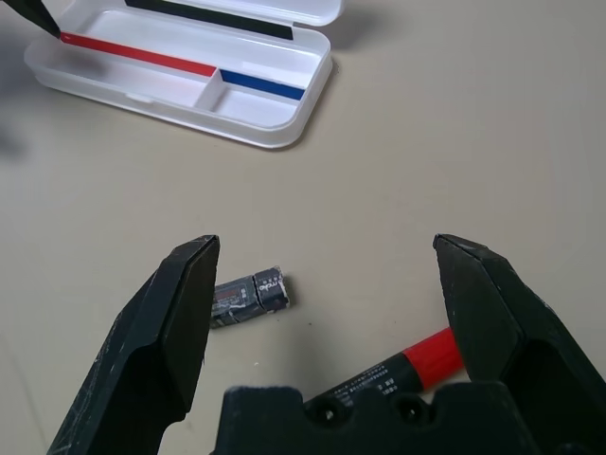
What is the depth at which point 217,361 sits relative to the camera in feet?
0.55

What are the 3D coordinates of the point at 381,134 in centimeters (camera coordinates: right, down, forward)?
(4.9, -5.4, 21.9)

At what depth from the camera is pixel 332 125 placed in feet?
0.73

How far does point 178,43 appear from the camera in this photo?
0.26 meters

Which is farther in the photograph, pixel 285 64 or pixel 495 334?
pixel 285 64

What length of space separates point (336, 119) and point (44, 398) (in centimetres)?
20.5

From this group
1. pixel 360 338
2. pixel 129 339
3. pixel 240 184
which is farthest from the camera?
pixel 240 184

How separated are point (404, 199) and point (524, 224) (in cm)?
6.0

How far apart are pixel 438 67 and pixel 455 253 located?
6.99 inches

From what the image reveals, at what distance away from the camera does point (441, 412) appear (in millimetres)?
58

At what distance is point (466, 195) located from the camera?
0.646ft

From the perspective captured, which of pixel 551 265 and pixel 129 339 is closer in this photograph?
pixel 129 339

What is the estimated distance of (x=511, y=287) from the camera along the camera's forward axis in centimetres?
8.7

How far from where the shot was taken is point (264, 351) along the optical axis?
16.8 cm

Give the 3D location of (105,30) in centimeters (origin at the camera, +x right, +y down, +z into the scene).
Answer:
(-13.8, -14.1, 26.6)

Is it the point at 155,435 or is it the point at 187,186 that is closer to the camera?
the point at 155,435

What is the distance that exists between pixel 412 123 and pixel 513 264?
0.317ft

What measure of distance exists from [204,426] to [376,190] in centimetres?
14.0

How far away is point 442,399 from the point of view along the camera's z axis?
6.0cm

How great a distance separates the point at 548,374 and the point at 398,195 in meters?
0.14

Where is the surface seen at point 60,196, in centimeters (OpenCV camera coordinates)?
(-13.5, -1.7, 21.0)

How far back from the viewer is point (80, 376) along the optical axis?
16.7cm

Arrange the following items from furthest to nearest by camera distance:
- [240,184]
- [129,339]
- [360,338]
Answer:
[240,184] → [360,338] → [129,339]
